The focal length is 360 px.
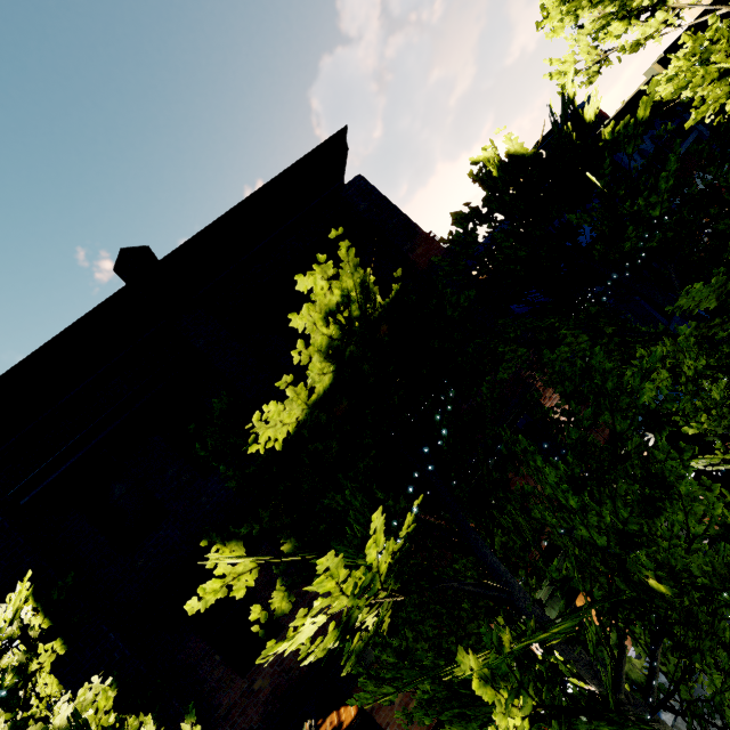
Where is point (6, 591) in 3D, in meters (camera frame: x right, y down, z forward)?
(-5.92, 3.74, 6.02)

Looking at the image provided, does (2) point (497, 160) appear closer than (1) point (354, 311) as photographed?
No

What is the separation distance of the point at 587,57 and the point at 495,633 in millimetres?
18141

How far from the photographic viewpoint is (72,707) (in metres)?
5.06

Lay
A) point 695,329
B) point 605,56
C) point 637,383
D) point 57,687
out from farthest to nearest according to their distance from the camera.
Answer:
point 605,56
point 57,687
point 695,329
point 637,383

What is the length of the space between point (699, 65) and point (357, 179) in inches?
385

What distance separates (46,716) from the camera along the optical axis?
8.48m

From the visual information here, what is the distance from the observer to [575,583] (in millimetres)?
3529

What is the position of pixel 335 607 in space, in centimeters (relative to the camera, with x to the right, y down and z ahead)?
(-19, 159, 240)

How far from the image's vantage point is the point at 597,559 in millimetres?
3207

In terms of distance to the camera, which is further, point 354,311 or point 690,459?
point 690,459

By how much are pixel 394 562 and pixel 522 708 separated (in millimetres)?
1332

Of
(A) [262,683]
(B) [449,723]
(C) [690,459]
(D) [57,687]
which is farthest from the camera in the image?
(D) [57,687]

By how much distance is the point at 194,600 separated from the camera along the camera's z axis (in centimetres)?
368

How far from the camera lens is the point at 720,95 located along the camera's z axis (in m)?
9.17

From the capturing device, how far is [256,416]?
3.32 metres

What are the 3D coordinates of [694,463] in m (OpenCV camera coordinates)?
(6.23, 1.87, 6.91)

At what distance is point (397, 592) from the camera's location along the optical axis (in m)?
2.90

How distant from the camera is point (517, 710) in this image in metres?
2.52

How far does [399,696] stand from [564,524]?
5446 millimetres

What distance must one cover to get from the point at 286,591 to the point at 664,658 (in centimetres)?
496

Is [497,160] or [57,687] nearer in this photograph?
[497,160]

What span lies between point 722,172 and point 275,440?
8.03 meters
